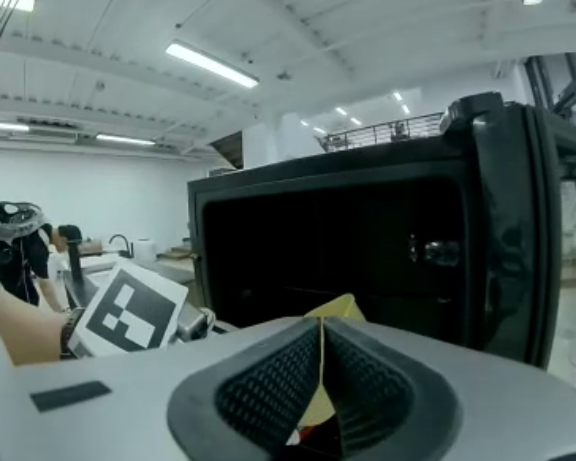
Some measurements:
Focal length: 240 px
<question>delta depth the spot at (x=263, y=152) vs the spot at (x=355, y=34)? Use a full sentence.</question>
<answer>With the spot at (x=355, y=34) set to zero depth, the spot at (x=263, y=152) sits at 2.02 metres.</answer>
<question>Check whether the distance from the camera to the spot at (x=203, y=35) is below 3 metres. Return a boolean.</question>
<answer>true</answer>
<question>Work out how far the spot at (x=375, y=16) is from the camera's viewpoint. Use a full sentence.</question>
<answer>The photo places the spot at (x=375, y=16) at a depth of 1.66 metres.</answer>
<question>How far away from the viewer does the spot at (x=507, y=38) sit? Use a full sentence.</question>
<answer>The spot at (x=507, y=38) lies at roughly 1.48 metres from the camera.</answer>
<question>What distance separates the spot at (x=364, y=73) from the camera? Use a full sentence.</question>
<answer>The spot at (x=364, y=73) appears at a camera distance of 2.68 metres.</answer>
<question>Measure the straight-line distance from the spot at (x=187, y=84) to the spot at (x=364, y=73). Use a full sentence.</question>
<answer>Measured in 3D, the distance from the spot at (x=187, y=84) to the spot at (x=364, y=73) is 2.42 metres.</answer>
